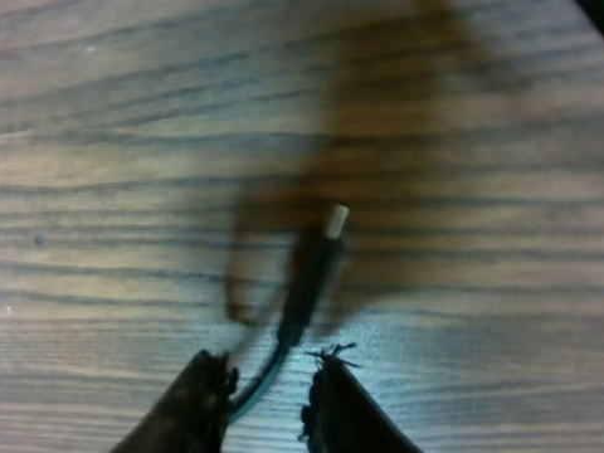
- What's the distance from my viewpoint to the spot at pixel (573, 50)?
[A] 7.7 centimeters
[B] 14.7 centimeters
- [A]
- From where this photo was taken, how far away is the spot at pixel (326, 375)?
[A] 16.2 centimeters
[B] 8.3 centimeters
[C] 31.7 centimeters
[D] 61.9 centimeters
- [B]
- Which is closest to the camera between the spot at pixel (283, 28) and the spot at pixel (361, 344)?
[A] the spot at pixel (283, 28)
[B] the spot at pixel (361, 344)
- [A]
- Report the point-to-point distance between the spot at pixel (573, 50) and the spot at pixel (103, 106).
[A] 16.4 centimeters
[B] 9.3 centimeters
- [B]
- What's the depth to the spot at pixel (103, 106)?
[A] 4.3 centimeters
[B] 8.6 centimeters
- [B]
